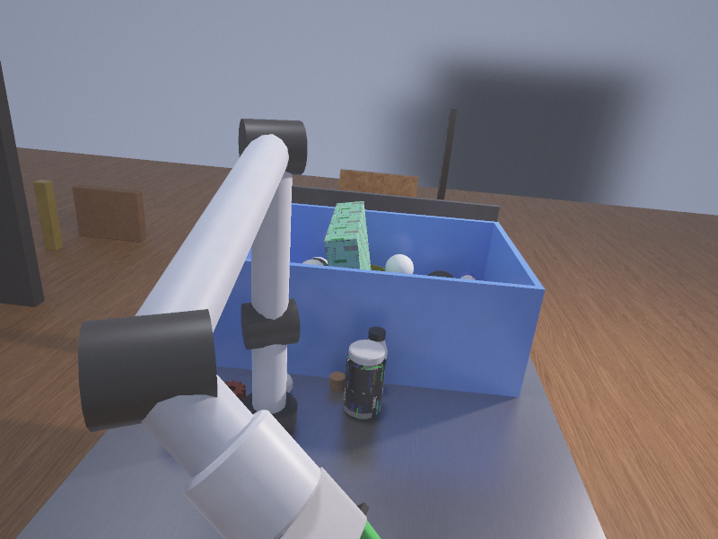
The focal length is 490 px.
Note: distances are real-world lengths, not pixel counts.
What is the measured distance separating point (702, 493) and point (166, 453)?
171.3cm

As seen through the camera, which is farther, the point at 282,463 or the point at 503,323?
the point at 503,323

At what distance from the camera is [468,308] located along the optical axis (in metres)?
0.853

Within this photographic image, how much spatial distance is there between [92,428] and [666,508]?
1.788 m

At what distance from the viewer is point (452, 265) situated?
4.058ft

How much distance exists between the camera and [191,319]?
1.034 feet

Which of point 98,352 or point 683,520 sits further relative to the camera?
point 683,520

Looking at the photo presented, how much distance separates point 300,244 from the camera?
4.078 ft

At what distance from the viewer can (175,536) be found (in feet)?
1.959

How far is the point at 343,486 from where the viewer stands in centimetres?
68.8

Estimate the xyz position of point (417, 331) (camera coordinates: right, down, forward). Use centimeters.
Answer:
(10.5, 10.9, 87.6)

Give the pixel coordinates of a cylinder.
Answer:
(337, 381)

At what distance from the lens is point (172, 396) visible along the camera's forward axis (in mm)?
297

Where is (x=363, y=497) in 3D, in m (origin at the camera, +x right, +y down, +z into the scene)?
(0.007, 0.311, 0.674)

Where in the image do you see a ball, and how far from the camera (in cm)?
(399, 264), 113.2 cm

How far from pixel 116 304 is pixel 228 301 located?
1.886 metres

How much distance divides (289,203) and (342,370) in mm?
387

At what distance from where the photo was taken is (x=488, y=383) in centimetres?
90.7

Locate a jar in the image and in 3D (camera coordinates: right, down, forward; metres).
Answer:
(363,379), at (0.008, 0.175, 0.786)
